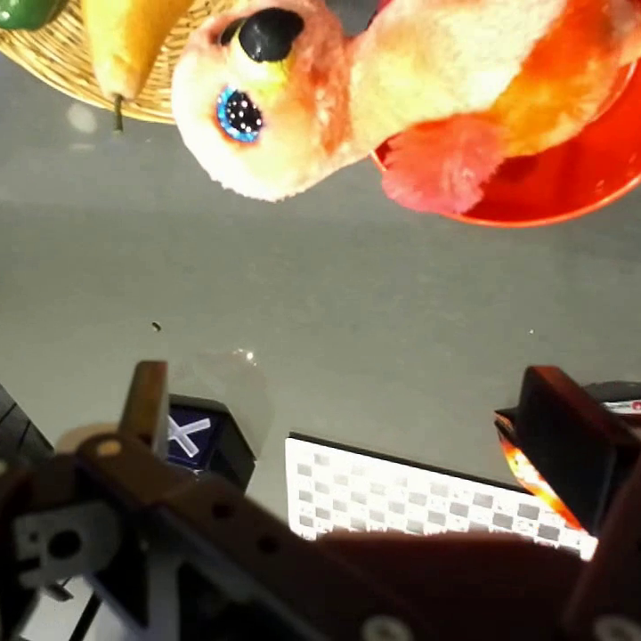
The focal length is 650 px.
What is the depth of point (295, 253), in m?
0.50
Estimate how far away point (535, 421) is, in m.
0.15
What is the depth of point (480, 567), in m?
0.09
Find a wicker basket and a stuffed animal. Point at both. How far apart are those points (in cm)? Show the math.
Wicker basket: pixel (49, 50), depth ≈ 37.6 cm
Stuffed animal: pixel (472, 81), depth ≈ 21.1 cm
Gap across the image ≈ 19.8 cm
Depth gap = 37.6 - 21.1 = 16.5 cm
Distance = √(gap across the image² + depth gap²) = √(19.8² + 16.5²) = 25.8 cm
